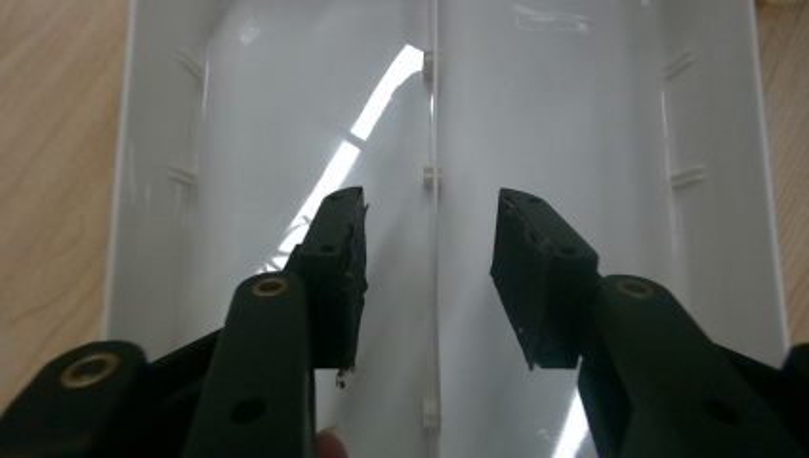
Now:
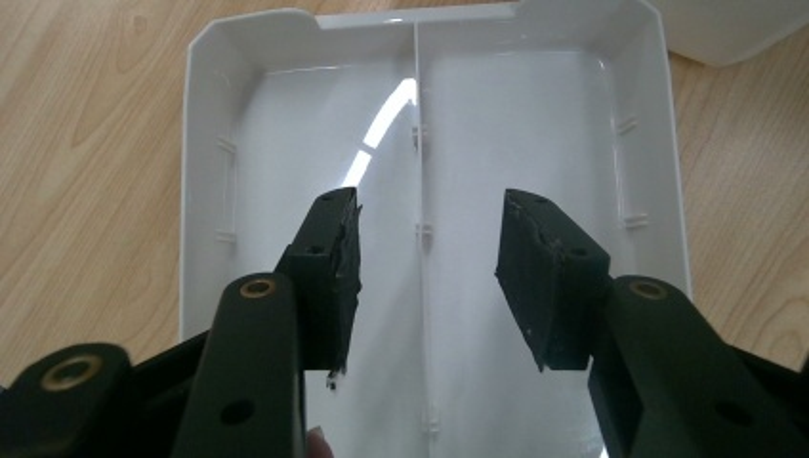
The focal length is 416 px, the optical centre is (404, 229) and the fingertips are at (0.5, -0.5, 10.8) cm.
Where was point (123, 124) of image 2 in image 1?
[59, 37]
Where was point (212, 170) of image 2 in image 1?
[171, 92]
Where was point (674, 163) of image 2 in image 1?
[755, 97]
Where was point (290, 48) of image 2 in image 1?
out of view
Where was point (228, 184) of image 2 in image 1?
[190, 111]
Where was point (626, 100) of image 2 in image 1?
[679, 35]
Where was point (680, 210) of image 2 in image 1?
[763, 152]
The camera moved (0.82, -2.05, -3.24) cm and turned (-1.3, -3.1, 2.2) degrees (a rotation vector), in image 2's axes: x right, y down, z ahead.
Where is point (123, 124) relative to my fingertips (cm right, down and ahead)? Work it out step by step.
In image 1: (59, 37)
Lens distortion: small
Without the rotation = (59, 37) rotated by (1.3, 3.1, -2.2) degrees = (85, 46)
Parallax in y = 46 - 124 = -78 px
Pixels from centre = 46 - 229 = -183 px
Depth = (focal length * move down - pixels from centre * move ahead) / parallax = (416 * (-2.05) - (-183) * (-3.24)) / (-78) = (-852.8 - 592.92) / (-78) = -1445.72 / (-78) = 18.5 cm
Right of the camera = (x - centre x) * depth / focal length = (123 - 404) * 18.5 / 416 = -12.5 cm
Down from the camera = (y - centre y) * depth / focal length = (124 - 229) * 18.5 / 416 = -4.7 cm
Offset = (right, down, depth) - fingertips = (-12.5, -4.7, 18.5) - (0.5, -0.5, 10.8) = (-13.0, -4.2, 7.7) cm
Between the fingers? no
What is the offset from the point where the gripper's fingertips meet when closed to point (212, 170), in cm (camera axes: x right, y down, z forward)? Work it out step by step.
In image 1: (171, 92)
Lens distortion: small
Without the rotation = (171, 92) rotated by (1.3, 3.1, -2.2) degrees = (193, 94)
Parallax in y = 94 - 170 = -76 px
Pixels from centre = 94 - 229 = -135 px
Depth = (focal length * move down - pixels from centre * move ahead) / parallax = (416 * (-2.05) - (-135) * (-3.24)) / (-76) = (-852.8 - 437.4) / (-76) = -1290.2 / (-76) = 17.0 cm
Right of the camera = (x - centre x) * depth / focal length = (212 - 404) * 17.0 / 416 = -7.8 cm
Down from the camera = (y - centre y) * depth / focal length = (170 - 229) * 17.0 / 416 = -2.4 cm
Offset = (right, down, depth) - fingertips = (-7.8, -2.4, 17.0) - (0.5, -0.5, 10.8) = (-8.3, -1.9, 6.2) cm
Between the fingers? no
